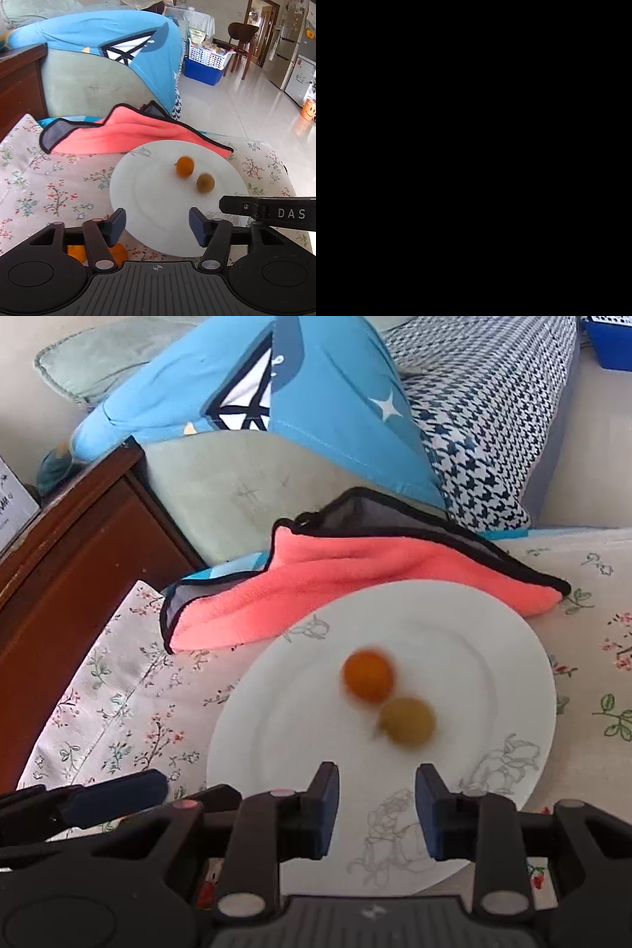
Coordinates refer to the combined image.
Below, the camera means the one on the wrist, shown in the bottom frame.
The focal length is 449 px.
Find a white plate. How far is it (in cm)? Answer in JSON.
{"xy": [283, 745], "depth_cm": 26.1}
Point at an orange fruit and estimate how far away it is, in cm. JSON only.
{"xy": [368, 674], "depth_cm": 25.0}
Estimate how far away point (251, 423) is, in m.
0.324
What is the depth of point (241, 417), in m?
0.322
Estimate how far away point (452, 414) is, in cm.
38.9
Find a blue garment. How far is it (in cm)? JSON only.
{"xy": [283, 397], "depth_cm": 29.6}
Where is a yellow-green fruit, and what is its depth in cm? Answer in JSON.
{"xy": [407, 723], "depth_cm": 22.7}
